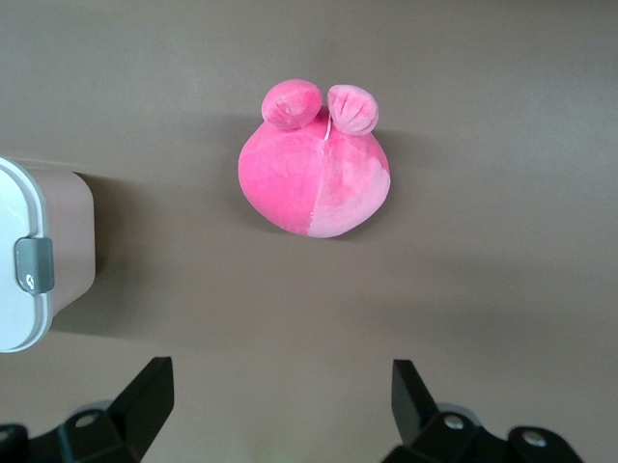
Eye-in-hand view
Q1. Relative to the gripper, where exactly is the toy at (315, 179): left/right, above/below, ahead/behind?
a. 2 cm to the right, then 9 cm up, then 25 cm forward
b. 2 cm to the right, then 9 cm down, then 25 cm forward
A1. a

